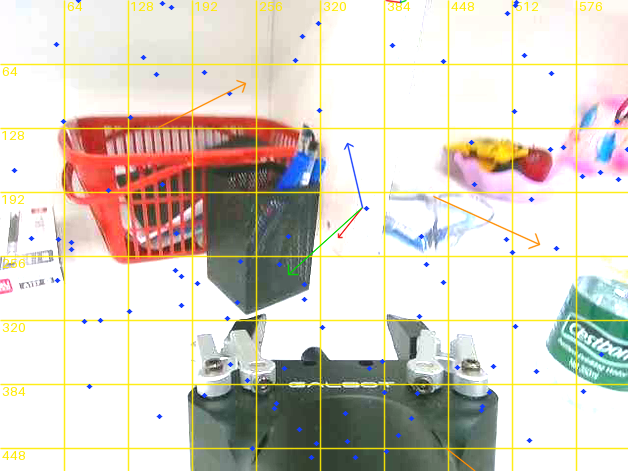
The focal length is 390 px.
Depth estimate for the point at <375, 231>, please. About 0.416 metres.
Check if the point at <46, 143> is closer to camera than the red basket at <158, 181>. No.
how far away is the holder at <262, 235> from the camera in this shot About 0.304 metres.
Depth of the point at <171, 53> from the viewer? About 0.459 metres.
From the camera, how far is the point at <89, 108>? About 0.443 metres.
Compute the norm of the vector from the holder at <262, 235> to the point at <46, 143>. About 0.315 metres.
